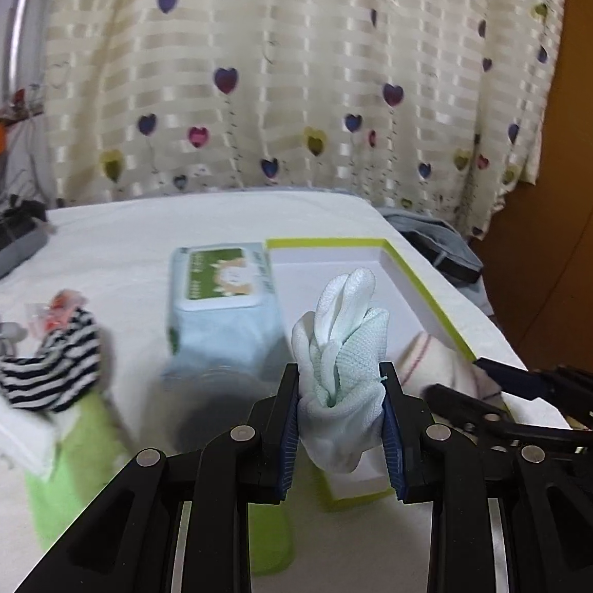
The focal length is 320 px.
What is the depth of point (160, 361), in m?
0.238
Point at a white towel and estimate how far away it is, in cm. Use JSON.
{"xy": [338, 343], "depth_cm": 11.3}
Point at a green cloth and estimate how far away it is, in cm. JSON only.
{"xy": [93, 452], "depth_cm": 13.3}
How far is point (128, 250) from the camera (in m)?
0.348
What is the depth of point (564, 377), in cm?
17.2
